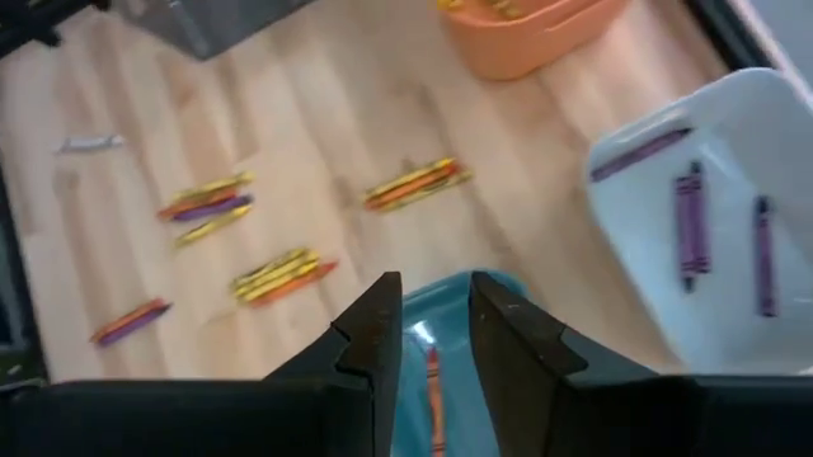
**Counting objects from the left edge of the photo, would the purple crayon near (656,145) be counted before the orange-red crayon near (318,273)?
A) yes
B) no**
B) no

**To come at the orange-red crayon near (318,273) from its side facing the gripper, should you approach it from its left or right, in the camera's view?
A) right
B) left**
A) right

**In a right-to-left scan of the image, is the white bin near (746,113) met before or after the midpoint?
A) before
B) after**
A) before

